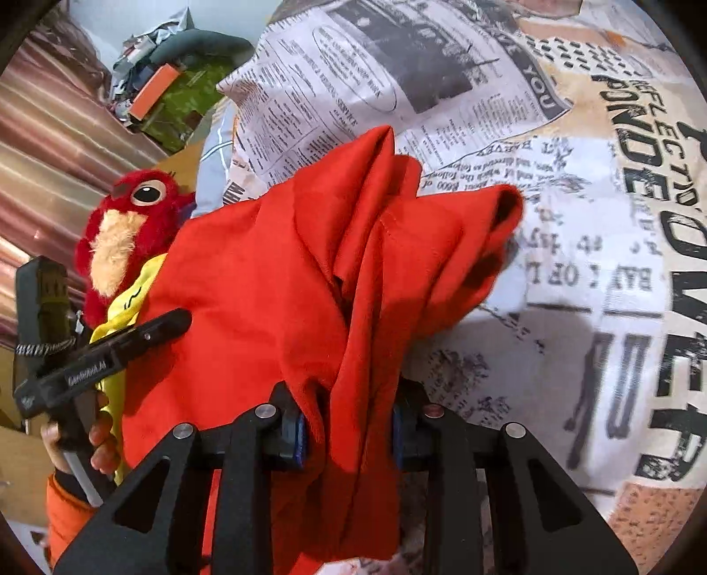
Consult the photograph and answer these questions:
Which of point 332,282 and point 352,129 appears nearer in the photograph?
point 332,282

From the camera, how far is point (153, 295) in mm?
171

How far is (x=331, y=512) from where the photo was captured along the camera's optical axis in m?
0.07

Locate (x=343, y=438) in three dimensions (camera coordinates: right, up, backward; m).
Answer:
(0.000, -0.047, -0.079)

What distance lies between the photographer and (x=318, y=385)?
0.09 meters

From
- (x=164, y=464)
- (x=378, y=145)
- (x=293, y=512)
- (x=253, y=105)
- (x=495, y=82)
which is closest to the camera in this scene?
(x=164, y=464)

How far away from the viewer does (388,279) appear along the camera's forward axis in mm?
98

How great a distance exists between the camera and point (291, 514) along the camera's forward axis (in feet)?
0.24

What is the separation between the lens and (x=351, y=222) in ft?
0.36

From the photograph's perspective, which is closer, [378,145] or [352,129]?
[378,145]

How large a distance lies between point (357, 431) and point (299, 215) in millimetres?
90

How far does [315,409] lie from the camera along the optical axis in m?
0.08

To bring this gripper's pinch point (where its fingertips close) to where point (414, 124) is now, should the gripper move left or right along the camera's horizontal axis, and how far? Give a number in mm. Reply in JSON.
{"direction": "right", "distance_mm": 57}

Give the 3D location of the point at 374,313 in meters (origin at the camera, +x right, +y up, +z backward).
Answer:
(0.010, -0.007, -0.094)

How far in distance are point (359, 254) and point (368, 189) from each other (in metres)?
0.03

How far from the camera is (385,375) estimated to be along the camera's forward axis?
9.1 centimetres

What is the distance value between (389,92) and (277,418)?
0.765 feet

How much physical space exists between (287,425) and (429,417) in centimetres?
4.5

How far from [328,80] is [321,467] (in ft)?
0.83

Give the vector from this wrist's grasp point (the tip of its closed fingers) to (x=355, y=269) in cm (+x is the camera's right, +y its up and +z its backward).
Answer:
(0.3, 4.5, 2.7)

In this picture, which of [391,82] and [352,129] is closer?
[391,82]

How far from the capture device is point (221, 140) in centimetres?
25.5

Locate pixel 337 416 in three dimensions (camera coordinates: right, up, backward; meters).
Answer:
(-0.002, -0.040, -0.081)

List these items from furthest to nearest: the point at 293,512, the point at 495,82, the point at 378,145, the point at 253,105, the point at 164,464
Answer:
the point at 253,105, the point at 495,82, the point at 378,145, the point at 293,512, the point at 164,464

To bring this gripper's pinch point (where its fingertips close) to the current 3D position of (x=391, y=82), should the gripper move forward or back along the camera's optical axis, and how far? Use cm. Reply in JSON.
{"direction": "forward", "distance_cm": 4.0}

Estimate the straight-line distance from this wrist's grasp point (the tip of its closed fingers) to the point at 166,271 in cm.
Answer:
16.0

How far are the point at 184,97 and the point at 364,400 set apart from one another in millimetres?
1402
